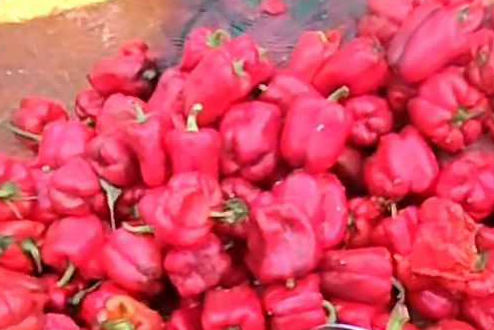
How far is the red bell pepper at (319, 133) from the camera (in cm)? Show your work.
Endpoints: (315, 93), (315, 172)
Actual span: about 10.3 cm
Span in the image = 172 - 93 = 79 px
Focal length: about 650 px
Distance from the camera = focal length * actual span / span in the image = 650 * 10.3 / 79 = 84.7 cm
